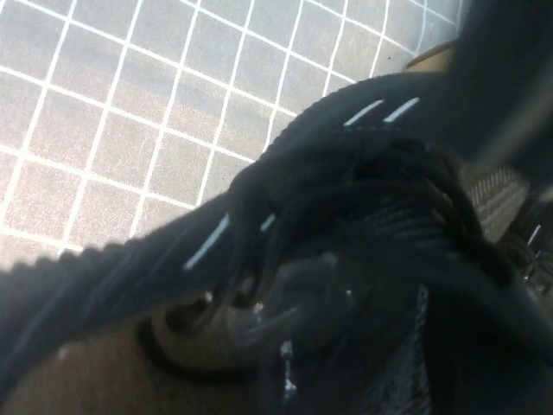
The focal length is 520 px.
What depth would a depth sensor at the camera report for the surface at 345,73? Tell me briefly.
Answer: Maybe 438 mm.
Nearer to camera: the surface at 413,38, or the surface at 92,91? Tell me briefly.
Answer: The surface at 92,91 is nearer.
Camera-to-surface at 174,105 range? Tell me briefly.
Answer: Depth: 374 mm.
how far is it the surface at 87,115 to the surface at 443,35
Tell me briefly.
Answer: ~331 mm
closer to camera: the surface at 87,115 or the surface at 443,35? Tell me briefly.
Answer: It's the surface at 87,115.
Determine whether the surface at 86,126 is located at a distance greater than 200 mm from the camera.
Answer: Yep.
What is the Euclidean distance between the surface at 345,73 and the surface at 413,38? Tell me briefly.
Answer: roughly 84 mm
